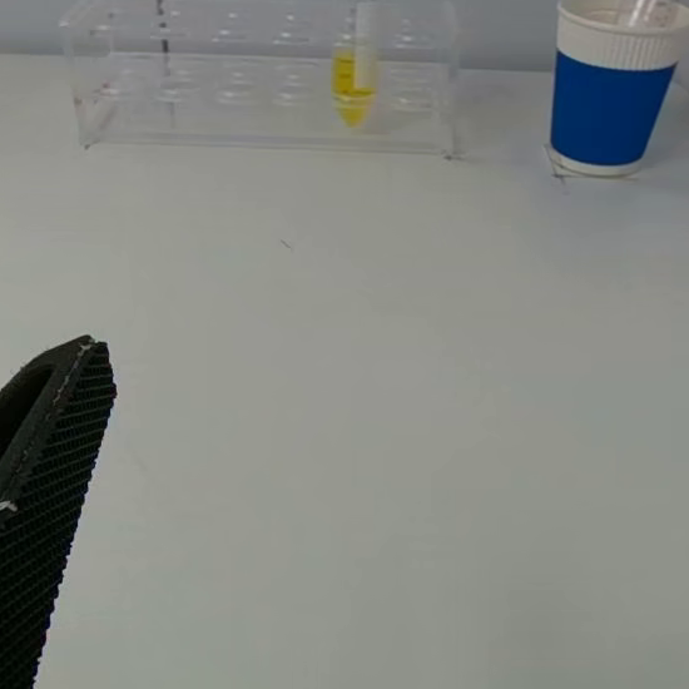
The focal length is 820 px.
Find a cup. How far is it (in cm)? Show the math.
Pixel: (615, 56)
Edge pixels: (554, 80), (666, 88)
Size in the image = sqrt((666 - 554)^2 + (88 - 80)^2) = 112 px
Physical size: about 6.3 cm
Depth = focal length * physical size / size in the image = 820 * 6.3 / 112 = 46.1 cm
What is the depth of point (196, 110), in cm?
52.4
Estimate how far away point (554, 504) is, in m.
0.29
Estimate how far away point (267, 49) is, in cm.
66.0
